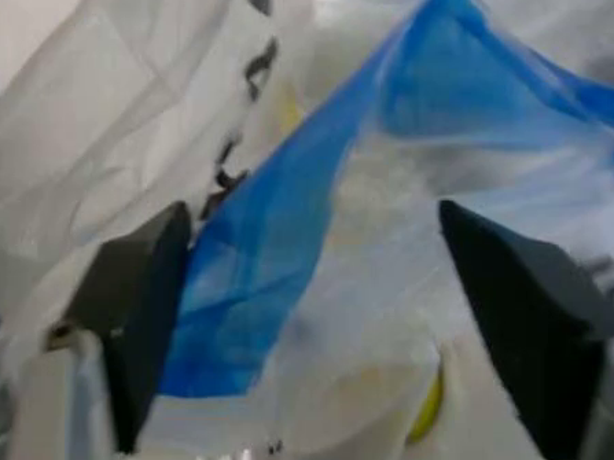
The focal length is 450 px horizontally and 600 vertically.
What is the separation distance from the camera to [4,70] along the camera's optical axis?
23.11 inches

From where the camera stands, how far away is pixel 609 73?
9.87 inches

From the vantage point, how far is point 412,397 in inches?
8.89

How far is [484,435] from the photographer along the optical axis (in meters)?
0.197

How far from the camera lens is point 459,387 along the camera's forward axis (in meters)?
0.216

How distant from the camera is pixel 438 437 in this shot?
211 millimetres

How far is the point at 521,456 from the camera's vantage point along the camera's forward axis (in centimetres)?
18.2

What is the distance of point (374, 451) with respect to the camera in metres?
0.226

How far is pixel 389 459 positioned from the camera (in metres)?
0.219

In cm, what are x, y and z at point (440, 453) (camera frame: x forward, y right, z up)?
(20.6, 6.0, -7.6)
